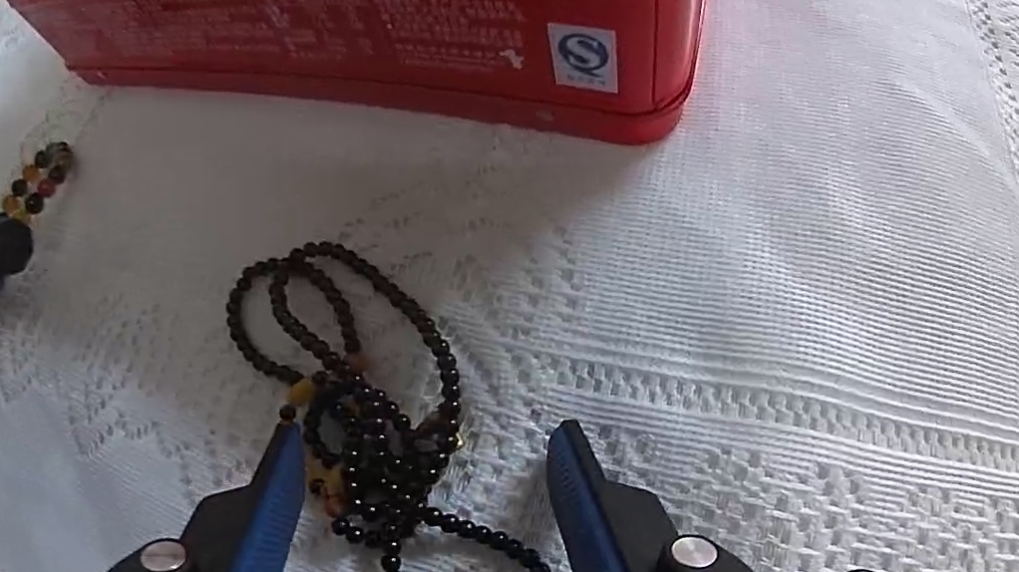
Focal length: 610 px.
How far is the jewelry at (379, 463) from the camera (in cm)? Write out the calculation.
Physical span ~ 3.5 cm
Edge pixels: (319, 495), (462, 421)
Apparent span = sqrt((462 - 319)**2 + (495 - 421)**2) = 161 px
Depth = focal length * physical span / apparent span = 610 * 3.5 / 161 = 13.3 cm
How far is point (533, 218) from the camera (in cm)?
14.5
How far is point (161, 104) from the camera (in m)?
0.21
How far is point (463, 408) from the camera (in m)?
0.13
